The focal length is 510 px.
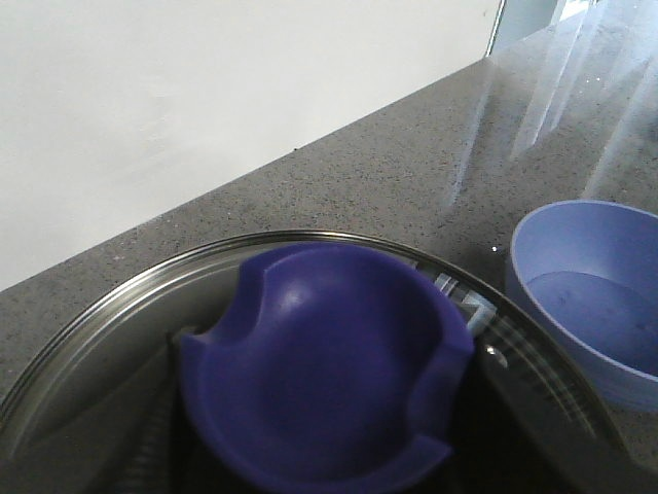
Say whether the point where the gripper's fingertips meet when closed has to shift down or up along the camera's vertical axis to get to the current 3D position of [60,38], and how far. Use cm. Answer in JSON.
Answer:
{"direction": "up", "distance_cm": 13.9}

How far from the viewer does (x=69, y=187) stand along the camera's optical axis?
0.341m

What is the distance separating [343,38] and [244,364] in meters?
0.419

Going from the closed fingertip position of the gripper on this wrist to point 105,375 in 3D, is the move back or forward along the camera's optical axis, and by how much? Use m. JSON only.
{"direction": "forward", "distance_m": 0.039}

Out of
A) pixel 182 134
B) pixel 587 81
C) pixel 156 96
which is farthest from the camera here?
pixel 587 81

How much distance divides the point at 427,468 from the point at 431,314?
34mm

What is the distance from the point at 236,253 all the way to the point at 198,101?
22.2cm

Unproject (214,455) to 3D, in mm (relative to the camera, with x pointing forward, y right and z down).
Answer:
(92, -21, 41)

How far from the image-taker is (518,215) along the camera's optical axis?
454mm

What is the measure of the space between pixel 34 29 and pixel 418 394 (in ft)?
0.935

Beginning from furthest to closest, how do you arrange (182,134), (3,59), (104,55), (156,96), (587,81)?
1. (587,81)
2. (182,134)
3. (156,96)
4. (104,55)
5. (3,59)

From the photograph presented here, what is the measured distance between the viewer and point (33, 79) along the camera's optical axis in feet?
0.948

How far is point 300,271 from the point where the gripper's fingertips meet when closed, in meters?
0.024

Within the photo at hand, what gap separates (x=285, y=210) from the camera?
0.432 metres

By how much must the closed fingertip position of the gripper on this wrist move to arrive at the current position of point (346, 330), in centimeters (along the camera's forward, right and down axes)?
(-0.2, 0.4, -1.0)

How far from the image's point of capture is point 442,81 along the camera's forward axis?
2.098ft

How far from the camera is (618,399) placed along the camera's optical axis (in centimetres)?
28.8

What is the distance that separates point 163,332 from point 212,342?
74 mm

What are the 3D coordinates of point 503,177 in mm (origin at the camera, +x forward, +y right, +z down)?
(498, 170, -48)

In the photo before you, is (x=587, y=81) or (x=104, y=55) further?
(x=587, y=81)

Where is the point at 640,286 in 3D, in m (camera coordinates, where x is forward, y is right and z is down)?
(0.367, 0.222, 0.043)

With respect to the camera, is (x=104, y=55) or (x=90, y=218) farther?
(x=90, y=218)

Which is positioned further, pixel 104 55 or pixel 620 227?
pixel 620 227

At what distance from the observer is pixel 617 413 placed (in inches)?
12.42

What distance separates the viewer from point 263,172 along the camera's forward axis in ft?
1.544

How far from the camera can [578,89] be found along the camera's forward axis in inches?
26.05

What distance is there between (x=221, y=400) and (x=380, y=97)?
515mm
